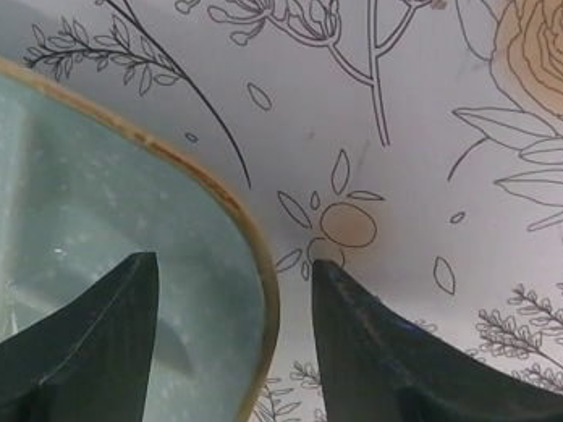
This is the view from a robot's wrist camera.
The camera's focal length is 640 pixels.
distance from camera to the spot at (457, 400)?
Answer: I'd estimate 7.1cm.
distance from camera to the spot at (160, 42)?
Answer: I'd estimate 13.7cm.
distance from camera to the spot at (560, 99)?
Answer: I'd estimate 12.2cm.
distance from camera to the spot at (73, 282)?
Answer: I'd estimate 17.0cm.
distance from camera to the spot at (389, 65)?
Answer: I'd estimate 12.8cm.
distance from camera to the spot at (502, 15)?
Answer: I'd estimate 11.8cm.
